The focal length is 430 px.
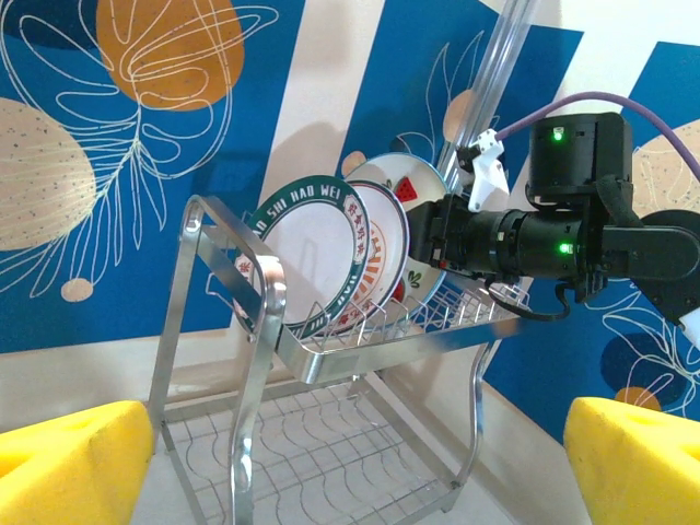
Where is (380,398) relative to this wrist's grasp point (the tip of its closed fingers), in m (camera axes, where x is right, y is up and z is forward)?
(0.052, -0.216, 0.695)

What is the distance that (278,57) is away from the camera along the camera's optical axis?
22.10 inches

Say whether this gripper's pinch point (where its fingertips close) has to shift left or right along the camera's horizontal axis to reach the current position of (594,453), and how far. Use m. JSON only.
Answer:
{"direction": "right", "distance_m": 0.047}

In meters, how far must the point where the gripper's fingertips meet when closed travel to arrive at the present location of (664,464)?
0.06

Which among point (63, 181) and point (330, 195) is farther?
point (63, 181)

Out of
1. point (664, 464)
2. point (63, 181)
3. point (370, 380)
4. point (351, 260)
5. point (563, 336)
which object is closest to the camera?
point (664, 464)

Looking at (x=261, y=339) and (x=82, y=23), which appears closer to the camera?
(x=261, y=339)

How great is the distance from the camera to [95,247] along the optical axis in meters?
0.54

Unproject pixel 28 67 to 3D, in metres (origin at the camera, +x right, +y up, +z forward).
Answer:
(-0.319, 0.193, 0.422)

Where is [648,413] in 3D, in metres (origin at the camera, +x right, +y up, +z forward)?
(0.057, -0.029, 0.081)

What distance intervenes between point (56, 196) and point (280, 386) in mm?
442

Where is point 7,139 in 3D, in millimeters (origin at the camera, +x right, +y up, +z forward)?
(-354, 126, 438)

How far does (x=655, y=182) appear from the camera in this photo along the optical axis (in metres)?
0.61

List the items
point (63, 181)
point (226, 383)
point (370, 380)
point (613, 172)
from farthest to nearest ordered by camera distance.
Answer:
point (370, 380) > point (226, 383) > point (63, 181) > point (613, 172)

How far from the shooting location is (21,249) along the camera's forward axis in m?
0.49

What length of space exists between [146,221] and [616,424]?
23.01 inches

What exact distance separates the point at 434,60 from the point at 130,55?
18.39 inches

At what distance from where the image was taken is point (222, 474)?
577mm

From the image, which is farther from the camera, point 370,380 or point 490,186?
point 370,380

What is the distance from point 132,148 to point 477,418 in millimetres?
591

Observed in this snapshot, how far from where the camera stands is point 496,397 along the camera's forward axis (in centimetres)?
80.6

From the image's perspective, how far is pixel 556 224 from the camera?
0.33 meters

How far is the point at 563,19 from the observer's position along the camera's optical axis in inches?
27.89

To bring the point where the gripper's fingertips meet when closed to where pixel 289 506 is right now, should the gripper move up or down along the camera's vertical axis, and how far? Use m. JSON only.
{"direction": "down", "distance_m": 0.290}

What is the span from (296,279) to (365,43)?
1.298 ft

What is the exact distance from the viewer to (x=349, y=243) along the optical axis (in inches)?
16.20

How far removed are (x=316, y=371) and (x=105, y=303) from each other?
391 mm
